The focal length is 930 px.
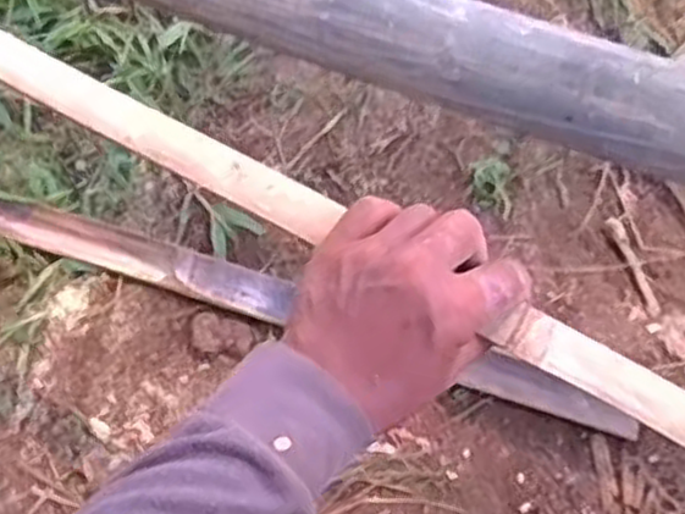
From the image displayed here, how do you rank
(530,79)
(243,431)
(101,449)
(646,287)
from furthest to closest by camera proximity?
(646,287), (101,449), (530,79), (243,431)

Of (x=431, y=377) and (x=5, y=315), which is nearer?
(x=431, y=377)

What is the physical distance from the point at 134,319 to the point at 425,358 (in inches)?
14.29

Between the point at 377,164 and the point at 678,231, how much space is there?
0.827 ft

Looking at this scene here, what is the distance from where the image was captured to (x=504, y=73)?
1.809 ft

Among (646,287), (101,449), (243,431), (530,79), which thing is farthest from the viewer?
(646,287)

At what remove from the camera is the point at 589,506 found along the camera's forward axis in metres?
0.69

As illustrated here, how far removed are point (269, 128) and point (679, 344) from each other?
1.243 feet

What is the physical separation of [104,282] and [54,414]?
0.367ft

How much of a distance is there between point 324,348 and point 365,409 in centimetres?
3.3

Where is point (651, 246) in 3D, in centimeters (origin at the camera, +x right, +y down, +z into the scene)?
(25.1, -0.8, 78.6)

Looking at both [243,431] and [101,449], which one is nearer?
[243,431]

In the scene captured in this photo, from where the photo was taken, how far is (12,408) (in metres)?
0.69

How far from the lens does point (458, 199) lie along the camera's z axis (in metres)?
0.81

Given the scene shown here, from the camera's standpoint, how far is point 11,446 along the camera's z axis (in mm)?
674

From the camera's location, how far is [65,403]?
2.270 ft

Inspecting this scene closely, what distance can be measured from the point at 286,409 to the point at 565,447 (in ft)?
1.19

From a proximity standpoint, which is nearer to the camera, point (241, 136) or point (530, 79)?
point (530, 79)

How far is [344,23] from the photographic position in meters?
0.57

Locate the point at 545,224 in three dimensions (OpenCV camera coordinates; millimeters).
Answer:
(166, -27, 785)

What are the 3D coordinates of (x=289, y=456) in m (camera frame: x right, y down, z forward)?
(-0.023, 0.086, 0.397)

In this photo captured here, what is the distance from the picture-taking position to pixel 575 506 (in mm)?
690

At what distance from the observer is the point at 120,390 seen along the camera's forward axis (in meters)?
0.70
